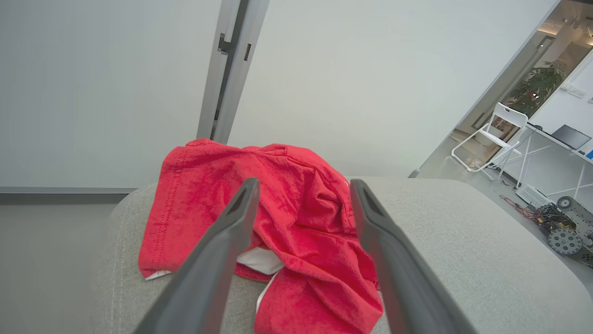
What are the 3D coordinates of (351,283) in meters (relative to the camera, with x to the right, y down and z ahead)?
(0.047, 0.098, 0.192)

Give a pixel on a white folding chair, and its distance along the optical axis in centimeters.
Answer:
(495, 134), 279.2 centimeters

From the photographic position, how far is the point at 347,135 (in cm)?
79.8

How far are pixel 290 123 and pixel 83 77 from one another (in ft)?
1.543

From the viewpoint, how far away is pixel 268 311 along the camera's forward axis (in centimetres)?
18.4

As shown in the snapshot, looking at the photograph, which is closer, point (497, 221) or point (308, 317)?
point (308, 317)

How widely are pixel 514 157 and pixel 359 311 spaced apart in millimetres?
3809

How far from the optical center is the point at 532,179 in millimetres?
2657

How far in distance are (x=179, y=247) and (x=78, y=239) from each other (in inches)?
20.11

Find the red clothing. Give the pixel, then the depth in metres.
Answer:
[297,218], 0.214 metres

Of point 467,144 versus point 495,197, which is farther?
point 467,144

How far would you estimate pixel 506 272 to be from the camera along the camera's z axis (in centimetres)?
44.4

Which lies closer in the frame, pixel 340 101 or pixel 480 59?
pixel 340 101

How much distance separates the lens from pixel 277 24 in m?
0.488

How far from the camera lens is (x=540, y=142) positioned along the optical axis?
2.615 metres

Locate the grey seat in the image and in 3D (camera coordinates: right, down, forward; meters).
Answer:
(463, 232), at (0.384, 0.150, 0.513)

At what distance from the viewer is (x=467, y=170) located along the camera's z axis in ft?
8.547

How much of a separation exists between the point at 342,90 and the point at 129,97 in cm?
52.7

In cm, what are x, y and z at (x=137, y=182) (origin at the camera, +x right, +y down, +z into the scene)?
(-42.7, 4.2, 60.7)

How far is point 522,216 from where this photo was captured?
2192 mm
